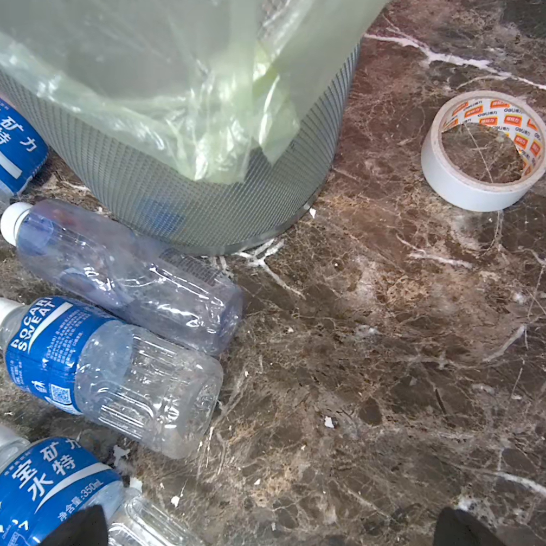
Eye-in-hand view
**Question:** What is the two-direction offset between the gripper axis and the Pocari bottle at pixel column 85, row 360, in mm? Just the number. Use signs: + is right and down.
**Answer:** -103, 27

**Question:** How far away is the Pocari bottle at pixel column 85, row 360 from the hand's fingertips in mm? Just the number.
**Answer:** 159

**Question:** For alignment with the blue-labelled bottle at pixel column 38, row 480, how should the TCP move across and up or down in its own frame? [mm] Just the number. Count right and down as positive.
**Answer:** -120, 71

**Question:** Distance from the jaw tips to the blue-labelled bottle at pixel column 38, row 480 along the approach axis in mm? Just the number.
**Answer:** 78

